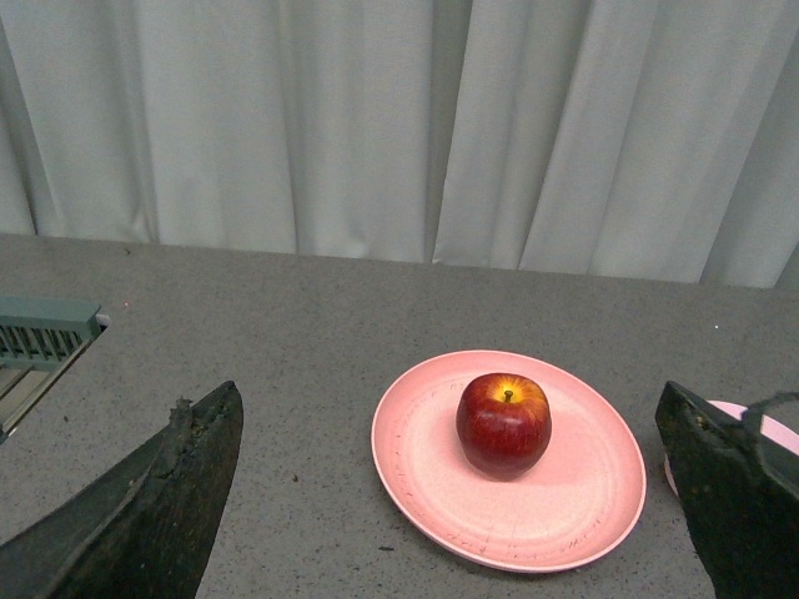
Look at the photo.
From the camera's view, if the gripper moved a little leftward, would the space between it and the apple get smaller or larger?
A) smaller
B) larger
B
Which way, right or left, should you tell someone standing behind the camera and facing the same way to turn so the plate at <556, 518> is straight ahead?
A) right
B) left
A
